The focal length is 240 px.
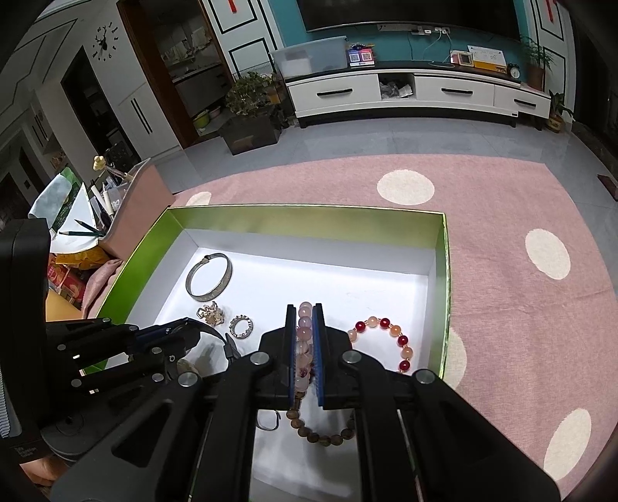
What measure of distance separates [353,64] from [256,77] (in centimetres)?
70.3

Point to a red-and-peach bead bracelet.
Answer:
(382, 340)

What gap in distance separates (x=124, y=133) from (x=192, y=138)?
101.9 centimetres

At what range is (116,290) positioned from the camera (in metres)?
0.183

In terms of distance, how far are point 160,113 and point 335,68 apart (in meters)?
1.855

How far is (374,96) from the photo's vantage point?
1257mm

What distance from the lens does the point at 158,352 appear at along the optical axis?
4.64 inches

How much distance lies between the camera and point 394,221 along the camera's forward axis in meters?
0.151

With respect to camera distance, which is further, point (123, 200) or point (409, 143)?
point (409, 143)

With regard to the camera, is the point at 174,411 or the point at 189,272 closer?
the point at 174,411

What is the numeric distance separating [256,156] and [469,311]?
1527mm

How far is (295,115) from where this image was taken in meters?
1.544

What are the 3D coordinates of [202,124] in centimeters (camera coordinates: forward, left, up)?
(251.9, 131.3, 160.9)

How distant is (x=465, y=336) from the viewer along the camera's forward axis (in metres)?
0.144

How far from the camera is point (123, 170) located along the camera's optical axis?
1.154 ft

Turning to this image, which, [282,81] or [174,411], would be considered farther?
[282,81]

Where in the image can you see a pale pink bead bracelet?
(304, 332)

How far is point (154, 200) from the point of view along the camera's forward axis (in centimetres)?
37.2

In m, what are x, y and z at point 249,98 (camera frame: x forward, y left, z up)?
(1.463, 0.416, 1.127)
